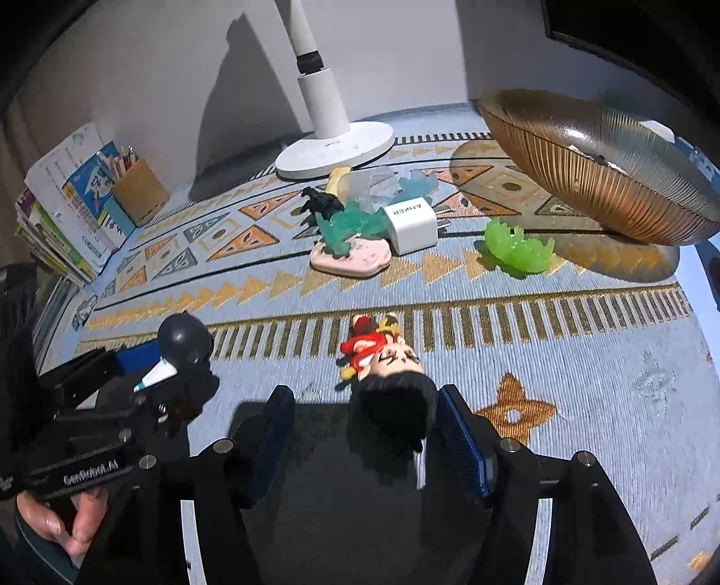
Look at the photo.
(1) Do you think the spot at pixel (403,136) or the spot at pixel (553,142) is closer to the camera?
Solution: the spot at pixel (553,142)
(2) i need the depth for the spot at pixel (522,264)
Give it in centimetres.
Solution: 14.4 centimeters
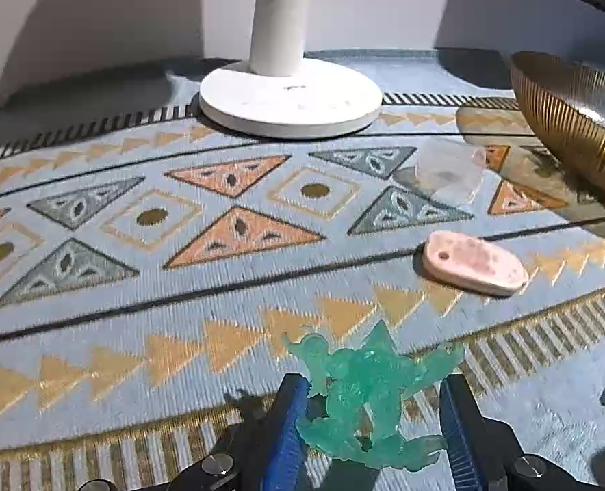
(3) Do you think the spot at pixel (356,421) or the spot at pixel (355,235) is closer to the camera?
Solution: the spot at pixel (356,421)
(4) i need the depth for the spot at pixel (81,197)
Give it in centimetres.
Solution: 24.1 centimeters
